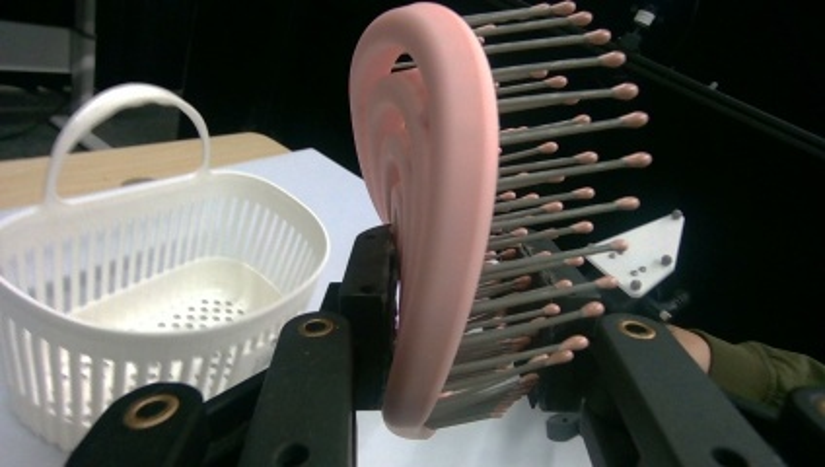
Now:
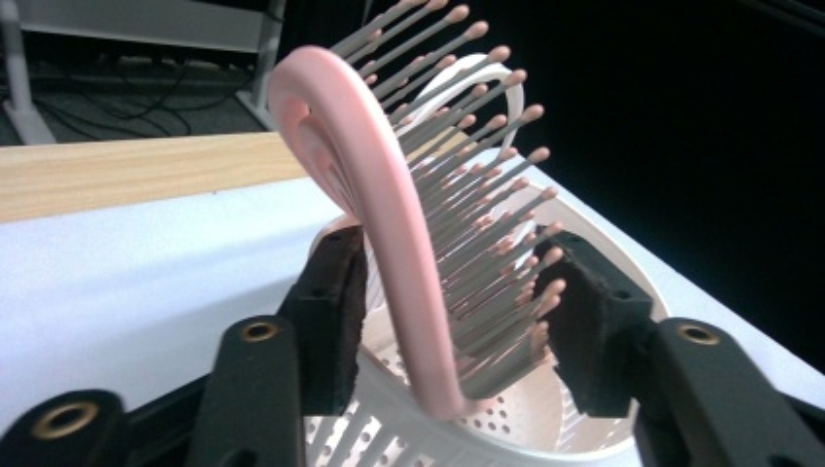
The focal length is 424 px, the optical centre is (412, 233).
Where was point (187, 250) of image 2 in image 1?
out of view
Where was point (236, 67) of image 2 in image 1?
[47, 89]
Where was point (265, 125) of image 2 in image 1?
[93, 151]
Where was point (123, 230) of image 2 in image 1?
out of view
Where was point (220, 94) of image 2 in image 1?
[30, 120]
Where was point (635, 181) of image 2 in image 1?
hidden
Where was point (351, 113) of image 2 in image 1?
moved
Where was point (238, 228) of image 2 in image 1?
out of view
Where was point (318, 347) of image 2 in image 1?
on the gripper
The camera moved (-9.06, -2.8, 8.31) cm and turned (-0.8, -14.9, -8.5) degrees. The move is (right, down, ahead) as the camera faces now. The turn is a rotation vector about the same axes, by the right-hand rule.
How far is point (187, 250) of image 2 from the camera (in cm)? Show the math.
Match in image 1: out of view, so can't triangulate
Estimated depth ~ 23.4 cm
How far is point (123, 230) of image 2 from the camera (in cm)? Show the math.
Match in image 1: out of view, so can't triangulate
Estimated depth ~ 22.8 cm
